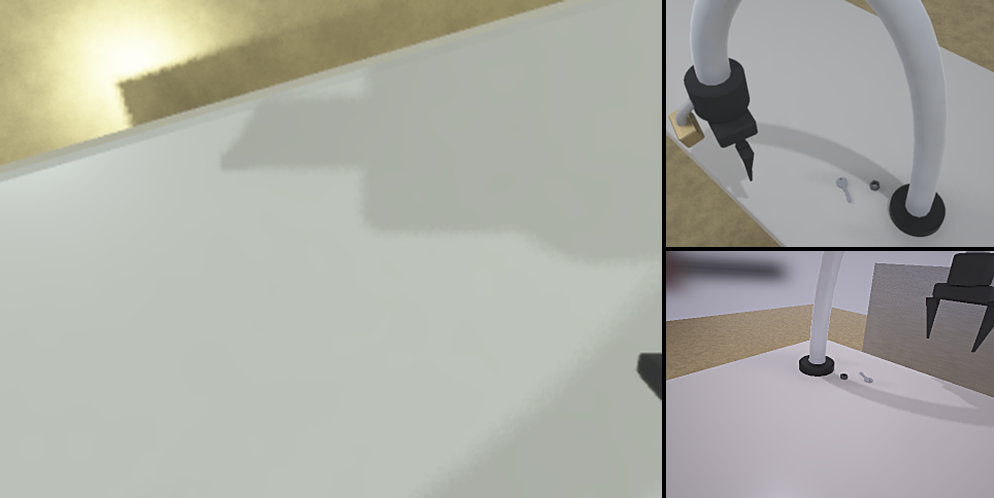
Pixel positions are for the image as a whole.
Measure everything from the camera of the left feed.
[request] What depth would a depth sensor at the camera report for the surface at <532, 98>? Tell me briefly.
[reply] 18.9 centimetres from the camera.
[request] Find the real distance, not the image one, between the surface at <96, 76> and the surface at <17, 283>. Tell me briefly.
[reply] About 89.6 centimetres.
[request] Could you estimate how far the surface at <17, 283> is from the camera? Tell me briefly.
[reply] That's 19.4 centimetres.
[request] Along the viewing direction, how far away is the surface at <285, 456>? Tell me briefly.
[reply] Around 21.7 centimetres.
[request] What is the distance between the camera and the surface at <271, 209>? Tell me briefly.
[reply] Its depth is about 19.3 centimetres.
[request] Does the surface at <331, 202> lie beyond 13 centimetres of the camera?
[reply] Yep.
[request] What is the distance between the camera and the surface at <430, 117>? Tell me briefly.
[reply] Looks like 18.8 centimetres.
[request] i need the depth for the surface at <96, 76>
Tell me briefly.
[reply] I'd say 101.2 centimetres.
